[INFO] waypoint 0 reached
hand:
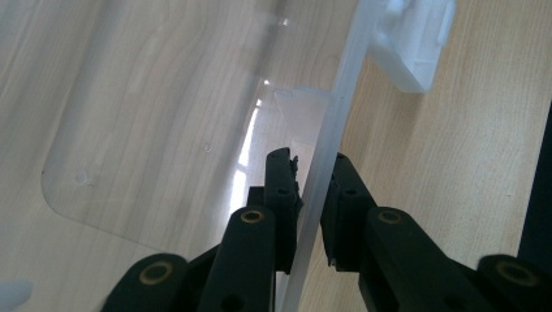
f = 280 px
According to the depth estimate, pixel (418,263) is 2.2 in from the camera.
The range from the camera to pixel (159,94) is 7.6 in.
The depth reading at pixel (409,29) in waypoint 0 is 3.7 in.
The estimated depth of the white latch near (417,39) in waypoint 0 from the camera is 4.3 in.
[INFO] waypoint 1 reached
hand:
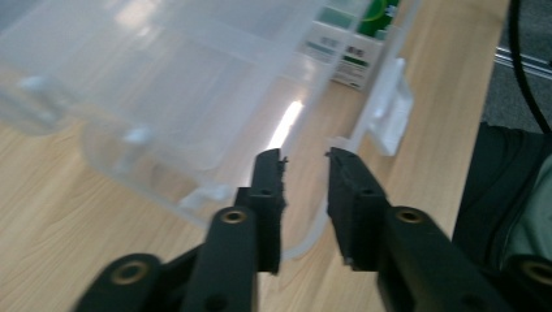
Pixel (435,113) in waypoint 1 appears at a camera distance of 12.4 in.
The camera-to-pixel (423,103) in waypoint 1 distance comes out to 12.6 in.
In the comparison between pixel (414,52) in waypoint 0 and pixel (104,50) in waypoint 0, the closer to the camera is pixel (414,52) in waypoint 0.
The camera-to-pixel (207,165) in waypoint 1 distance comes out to 11.8 in.
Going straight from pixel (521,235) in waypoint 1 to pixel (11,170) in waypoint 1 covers 22.2 in.
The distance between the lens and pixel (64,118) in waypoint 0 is 7.8 in.
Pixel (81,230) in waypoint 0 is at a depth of 7.4 in.
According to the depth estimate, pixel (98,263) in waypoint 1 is 10.5 in from the camera.
